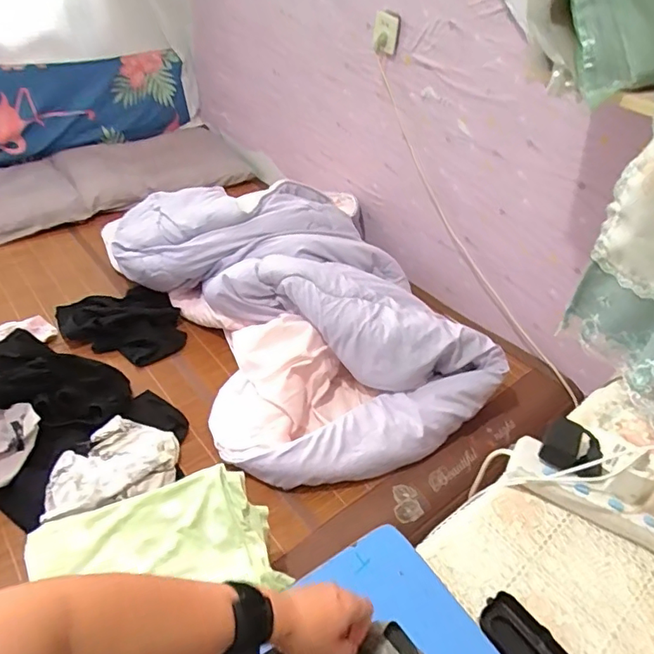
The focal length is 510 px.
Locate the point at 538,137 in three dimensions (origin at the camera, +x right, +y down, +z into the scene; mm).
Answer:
(478, -429, 1148)

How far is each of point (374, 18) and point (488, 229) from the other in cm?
66.5

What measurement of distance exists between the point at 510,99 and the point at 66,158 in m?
1.742

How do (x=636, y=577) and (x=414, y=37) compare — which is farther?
(x=414, y=37)

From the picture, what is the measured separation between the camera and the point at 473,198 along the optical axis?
1.398 metres

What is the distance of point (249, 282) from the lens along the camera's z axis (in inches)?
47.98

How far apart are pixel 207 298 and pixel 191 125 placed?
4.706 ft

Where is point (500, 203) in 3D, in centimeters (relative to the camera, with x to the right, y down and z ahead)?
(45.2, -32.2, 132.0)

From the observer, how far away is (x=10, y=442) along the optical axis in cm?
102.4

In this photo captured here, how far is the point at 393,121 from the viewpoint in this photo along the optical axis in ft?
4.794

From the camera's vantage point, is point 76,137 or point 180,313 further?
point 76,137

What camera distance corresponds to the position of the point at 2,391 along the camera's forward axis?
109.1 centimetres

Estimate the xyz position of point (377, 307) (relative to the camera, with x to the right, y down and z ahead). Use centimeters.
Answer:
(11.6, -4.6, 117.4)

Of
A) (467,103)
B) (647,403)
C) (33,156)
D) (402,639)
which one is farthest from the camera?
(33,156)

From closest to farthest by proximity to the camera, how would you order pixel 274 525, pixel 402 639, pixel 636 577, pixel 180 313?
pixel 402 639
pixel 636 577
pixel 274 525
pixel 180 313

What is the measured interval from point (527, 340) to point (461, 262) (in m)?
0.329

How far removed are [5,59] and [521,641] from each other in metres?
2.343

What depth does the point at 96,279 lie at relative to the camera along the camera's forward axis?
1759 mm

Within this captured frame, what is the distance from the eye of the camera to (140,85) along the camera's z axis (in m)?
2.151

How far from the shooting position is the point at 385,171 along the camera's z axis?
1.581 metres

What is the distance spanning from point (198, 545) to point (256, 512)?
0.347 feet

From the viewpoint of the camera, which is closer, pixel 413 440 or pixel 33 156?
pixel 413 440

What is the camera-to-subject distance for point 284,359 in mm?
1171
